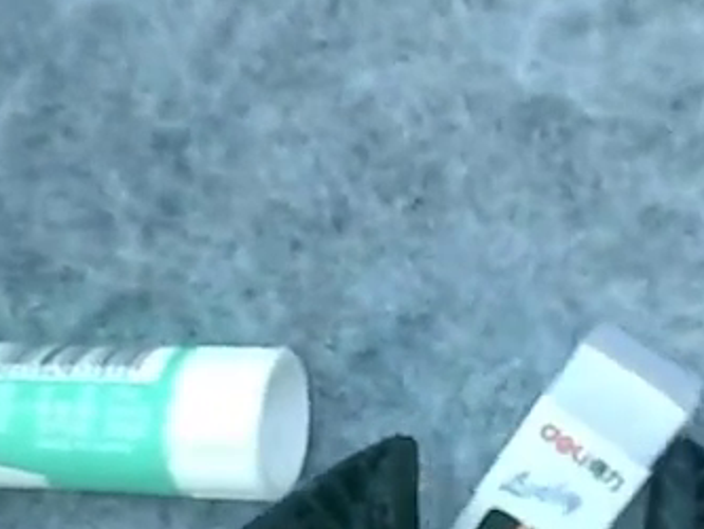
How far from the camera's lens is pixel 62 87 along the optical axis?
13.6 cm

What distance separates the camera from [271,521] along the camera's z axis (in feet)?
0.353

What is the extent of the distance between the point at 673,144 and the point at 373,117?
3.8 cm

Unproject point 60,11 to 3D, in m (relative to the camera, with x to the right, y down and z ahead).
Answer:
(-0.038, -0.033, 0.133)

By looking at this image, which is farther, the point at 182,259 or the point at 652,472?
the point at 182,259

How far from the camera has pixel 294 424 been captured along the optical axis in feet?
0.427

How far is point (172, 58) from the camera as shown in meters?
0.130

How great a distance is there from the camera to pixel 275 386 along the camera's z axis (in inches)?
4.91

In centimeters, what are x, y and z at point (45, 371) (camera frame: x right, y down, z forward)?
(-3.9, 1.4, 13.1)

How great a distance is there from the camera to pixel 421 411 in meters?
0.132

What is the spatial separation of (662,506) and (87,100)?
0.092 meters

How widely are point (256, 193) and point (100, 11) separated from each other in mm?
31

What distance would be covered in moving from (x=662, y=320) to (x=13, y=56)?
3.68 inches

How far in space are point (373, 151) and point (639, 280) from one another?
0.038 m

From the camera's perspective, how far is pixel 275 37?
0.412ft

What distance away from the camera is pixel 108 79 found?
0.134m

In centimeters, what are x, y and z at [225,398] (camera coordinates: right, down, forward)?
(-1.6, 1.7, 12.3)

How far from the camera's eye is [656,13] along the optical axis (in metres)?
0.111

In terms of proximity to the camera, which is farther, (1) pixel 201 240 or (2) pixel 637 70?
(1) pixel 201 240
